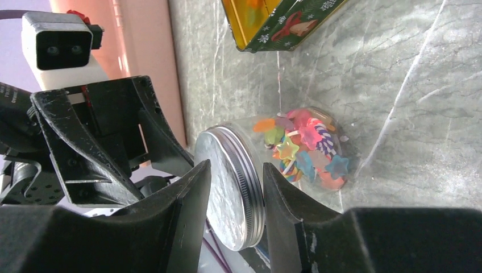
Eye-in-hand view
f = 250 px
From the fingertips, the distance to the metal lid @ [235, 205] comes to 2.3 cm.
